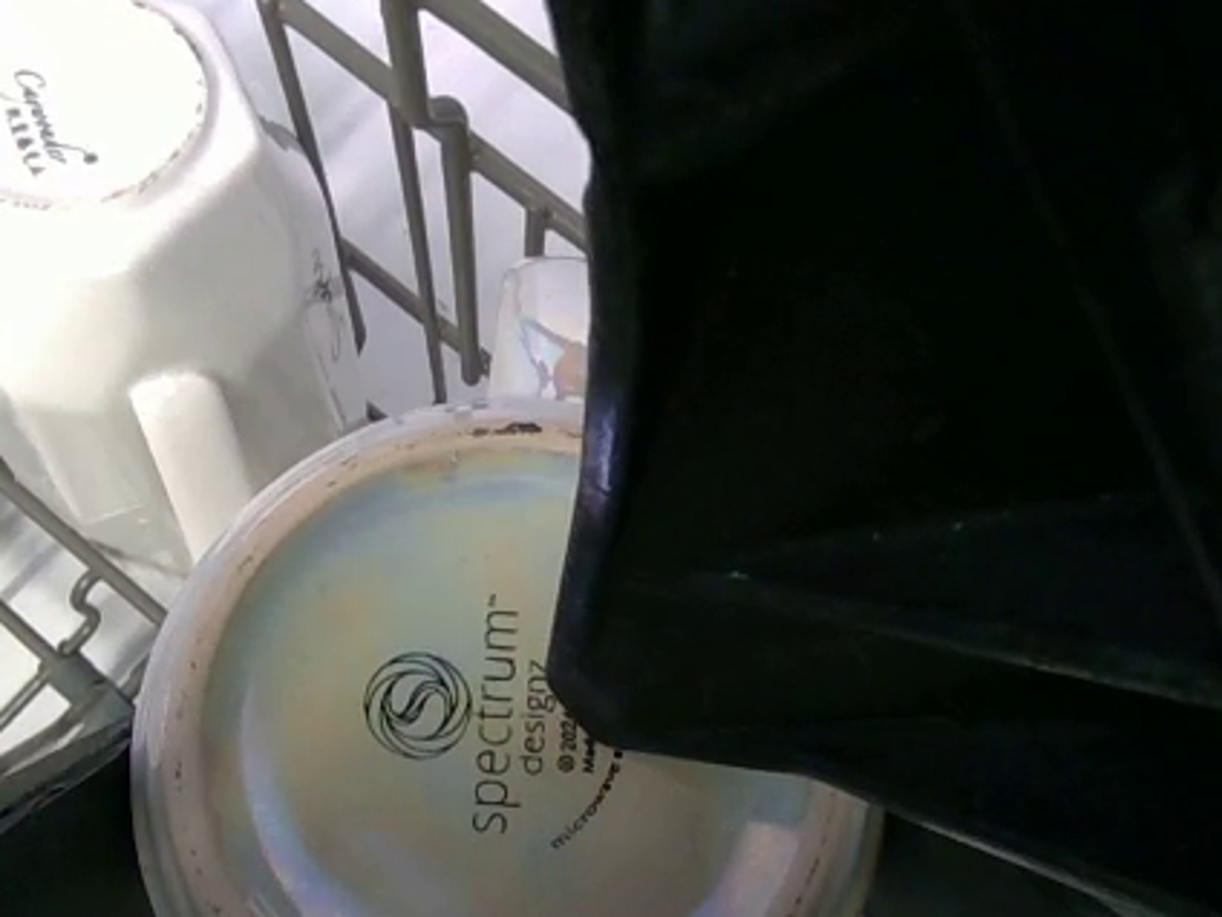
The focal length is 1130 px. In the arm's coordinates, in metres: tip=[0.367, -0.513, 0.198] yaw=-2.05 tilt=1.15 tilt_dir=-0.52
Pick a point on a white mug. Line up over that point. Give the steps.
White mug: at (119, 266)
Spot straight below the gripper: (516, 741)
Error right in the picture ≈ -0.065 m
Error up in the picture ≈ 0.077 m
Picture right, in the arm's axes = (cos(yaw), sin(yaw)) = (cos(-2.05), sin(-2.05)) = (-0.461, -0.887)
Picture up, in the arm's axes = (-sin(yaw), cos(yaw)) = (0.887, -0.461)
Move = error right × picture right + error up × picture up = -0.065 × (-0.461, -0.887) + 0.077 × (0.887, -0.461) = (0.098, 0.022) m
Target = tip + move = (0.367, -0.513) + (0.098, 0.022) = (0.465, -0.491) m
Distance to move = √(0.098² + 0.022²) = 0.100 m
Lined up before the move (within 0.02 m)? 0.100 ≥ 0.02, so no
